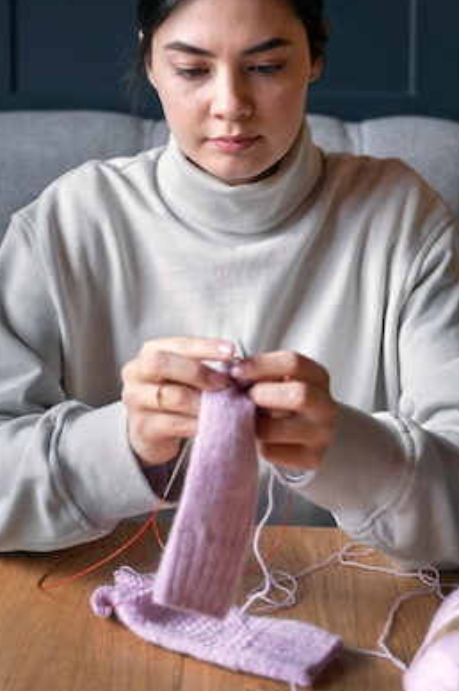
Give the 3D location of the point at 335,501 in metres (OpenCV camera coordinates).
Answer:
(0.09, 0.14, 1.29)

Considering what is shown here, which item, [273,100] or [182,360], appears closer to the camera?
[182,360]

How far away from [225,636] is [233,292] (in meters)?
0.50

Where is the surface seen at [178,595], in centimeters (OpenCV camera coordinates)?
(-4, 19, 111)

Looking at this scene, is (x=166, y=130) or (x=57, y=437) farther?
(x=166, y=130)

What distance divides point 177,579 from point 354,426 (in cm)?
24

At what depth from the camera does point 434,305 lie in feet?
5.18

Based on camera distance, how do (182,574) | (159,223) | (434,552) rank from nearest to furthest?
(182,574) < (434,552) < (159,223)

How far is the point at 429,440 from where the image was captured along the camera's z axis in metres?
1.32

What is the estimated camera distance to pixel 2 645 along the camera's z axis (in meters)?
1.20

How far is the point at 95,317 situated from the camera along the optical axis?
1598mm

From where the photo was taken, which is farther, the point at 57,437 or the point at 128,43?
the point at 128,43

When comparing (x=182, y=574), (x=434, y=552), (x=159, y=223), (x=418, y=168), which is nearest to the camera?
(x=182, y=574)

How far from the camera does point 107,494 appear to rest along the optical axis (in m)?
1.32

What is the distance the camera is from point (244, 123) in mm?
1458

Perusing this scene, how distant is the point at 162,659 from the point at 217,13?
64cm

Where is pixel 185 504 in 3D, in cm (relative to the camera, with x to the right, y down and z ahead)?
(-3, 12, 111)

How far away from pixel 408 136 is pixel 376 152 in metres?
0.06

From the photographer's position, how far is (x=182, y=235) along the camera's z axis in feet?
5.23

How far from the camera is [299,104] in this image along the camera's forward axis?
1.49 m

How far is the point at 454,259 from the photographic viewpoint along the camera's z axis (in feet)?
5.31

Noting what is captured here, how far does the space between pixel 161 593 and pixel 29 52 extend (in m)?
1.42

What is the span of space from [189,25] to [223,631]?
61 cm
